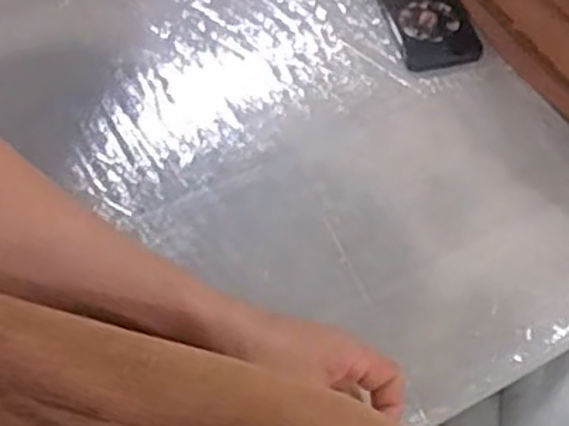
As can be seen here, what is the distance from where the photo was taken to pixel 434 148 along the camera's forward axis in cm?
72.5

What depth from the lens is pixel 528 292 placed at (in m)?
0.64

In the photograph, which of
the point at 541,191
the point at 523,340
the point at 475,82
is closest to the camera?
the point at 523,340

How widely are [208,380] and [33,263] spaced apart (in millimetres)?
134

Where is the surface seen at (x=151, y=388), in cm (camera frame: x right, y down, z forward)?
(-5.8, 8.0, 38.8)

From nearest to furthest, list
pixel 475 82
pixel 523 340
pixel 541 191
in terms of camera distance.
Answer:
pixel 523 340 < pixel 541 191 < pixel 475 82

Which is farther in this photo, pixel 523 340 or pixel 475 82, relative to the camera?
pixel 475 82

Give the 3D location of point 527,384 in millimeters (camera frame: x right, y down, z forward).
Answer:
(313, 223, 1023)

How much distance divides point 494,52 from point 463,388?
0.34 meters

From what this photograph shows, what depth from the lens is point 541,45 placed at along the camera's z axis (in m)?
0.70

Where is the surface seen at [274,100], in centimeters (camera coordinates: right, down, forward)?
(-0.6, -10.3, 77.6)

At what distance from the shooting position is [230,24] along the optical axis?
2.729 ft

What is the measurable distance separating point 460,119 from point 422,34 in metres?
0.12

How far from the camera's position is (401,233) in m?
0.68

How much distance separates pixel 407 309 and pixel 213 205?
185mm

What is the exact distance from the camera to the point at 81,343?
15.84 inches

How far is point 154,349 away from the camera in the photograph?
41.1 centimetres

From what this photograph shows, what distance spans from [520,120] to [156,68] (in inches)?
13.51

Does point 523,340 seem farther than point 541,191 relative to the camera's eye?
No

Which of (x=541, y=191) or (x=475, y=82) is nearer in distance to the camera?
(x=541, y=191)

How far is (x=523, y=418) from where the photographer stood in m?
1.04

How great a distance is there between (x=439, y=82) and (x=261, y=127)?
0.569 feet

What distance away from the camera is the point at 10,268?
0.47 meters
